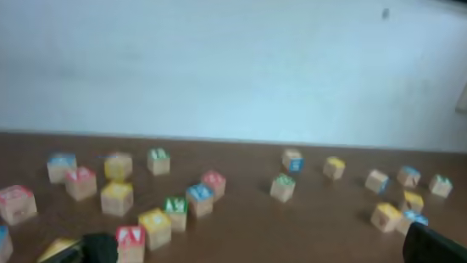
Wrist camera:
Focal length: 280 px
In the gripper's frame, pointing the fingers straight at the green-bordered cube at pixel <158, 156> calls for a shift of 6 in to the left and 6 in down.
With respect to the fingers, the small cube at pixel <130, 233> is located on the left.
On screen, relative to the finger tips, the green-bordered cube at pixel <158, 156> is higher.
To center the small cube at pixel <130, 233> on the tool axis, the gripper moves 5 in to the left and 6 in down.
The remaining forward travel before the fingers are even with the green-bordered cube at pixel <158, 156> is 14 in.
